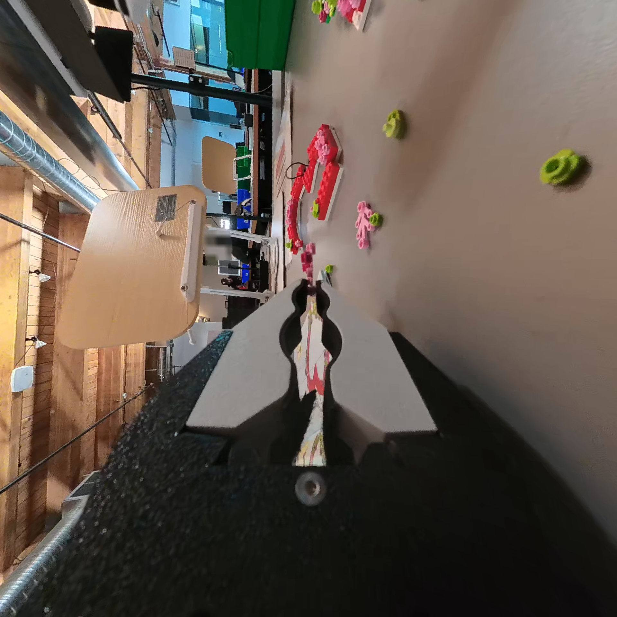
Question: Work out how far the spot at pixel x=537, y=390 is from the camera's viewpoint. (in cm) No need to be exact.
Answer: 7 centimetres.

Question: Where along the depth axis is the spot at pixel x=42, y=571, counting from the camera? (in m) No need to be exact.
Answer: 2.41 metres.

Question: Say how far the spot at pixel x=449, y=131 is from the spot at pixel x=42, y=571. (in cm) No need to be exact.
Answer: 424 centimetres.

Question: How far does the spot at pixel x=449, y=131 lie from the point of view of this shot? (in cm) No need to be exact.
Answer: 10 centimetres.

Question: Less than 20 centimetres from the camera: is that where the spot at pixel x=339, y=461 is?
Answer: Yes.

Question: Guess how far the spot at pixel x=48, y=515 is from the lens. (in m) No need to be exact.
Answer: 3.63 metres.

